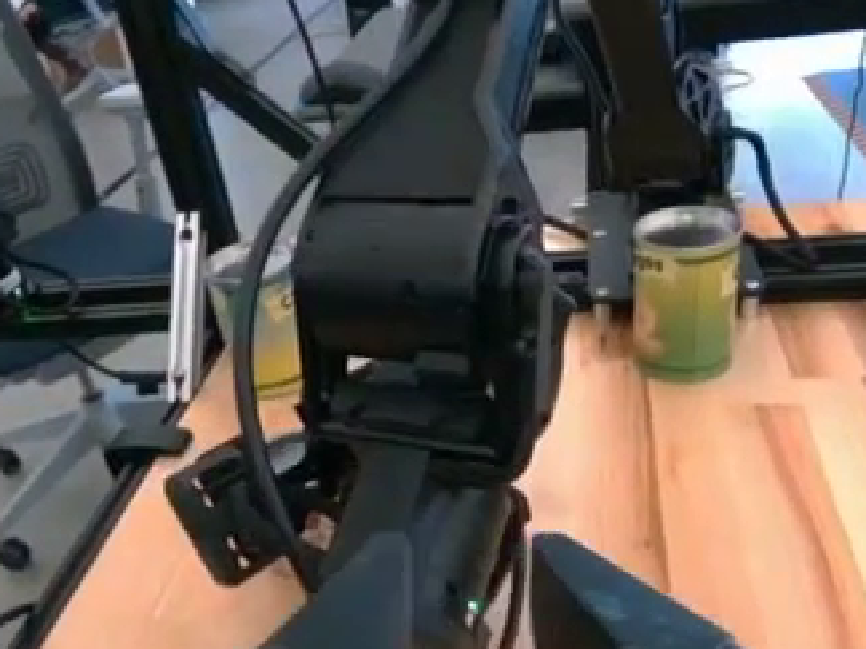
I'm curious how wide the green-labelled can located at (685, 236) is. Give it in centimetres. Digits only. 6.3
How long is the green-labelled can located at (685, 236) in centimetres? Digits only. 11.4
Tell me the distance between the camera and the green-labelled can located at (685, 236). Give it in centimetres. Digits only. 56.1
